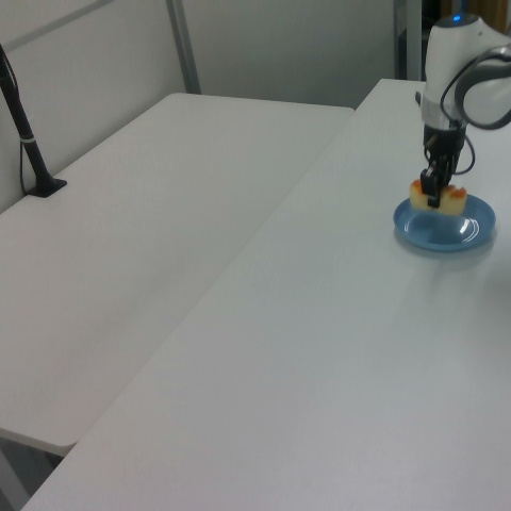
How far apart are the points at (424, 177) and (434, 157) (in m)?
0.04
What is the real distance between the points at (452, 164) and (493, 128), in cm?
21.9
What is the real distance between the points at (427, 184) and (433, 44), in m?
0.25
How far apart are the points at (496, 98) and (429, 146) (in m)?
0.22
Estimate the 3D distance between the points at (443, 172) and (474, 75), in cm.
25.7
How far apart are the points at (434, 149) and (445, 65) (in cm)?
16.1
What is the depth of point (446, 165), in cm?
118.6
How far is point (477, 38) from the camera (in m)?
1.02
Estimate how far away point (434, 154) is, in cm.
116.4
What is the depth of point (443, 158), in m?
1.18
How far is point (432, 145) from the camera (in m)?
1.16
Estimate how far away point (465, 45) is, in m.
1.02
